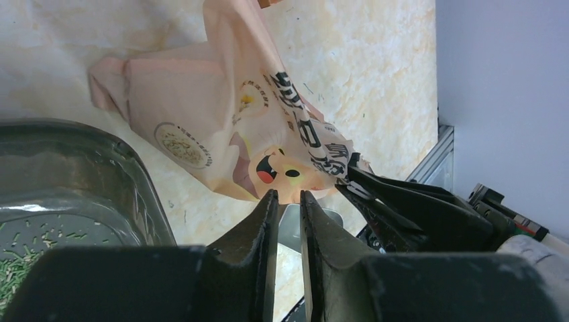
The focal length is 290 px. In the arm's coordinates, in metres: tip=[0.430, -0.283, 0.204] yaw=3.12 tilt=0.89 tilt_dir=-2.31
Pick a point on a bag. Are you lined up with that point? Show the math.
Bag: pixel (214, 125)
Going straight down, the gripper lands at: (204, 159)
Offset right in the image ≈ 0.002 m
Offset up in the image ≈ 0.029 m
Image right, in the arm's axes = (cos(yaw), sin(yaw)) = (cos(3.12), sin(3.12)) = (-1.000, 0.022)
Image up, in the arm's axes = (-sin(yaw), cos(yaw)) = (-0.022, -1.000)
Move = offset right × image right + offset up × image up = 0.002 × (-1.000, 0.022) + 0.029 × (-0.022, -1.000) = (-0.003, -0.029) m
New position = tip + move = (0.430, -0.283) + (-0.003, -0.029) = (0.427, -0.312) m
Distance to move = √((-0.003)² + (-0.029)²) = 0.029 m
Lined up (within 0.02 m)? 0.029 ≥ 0.02, so no
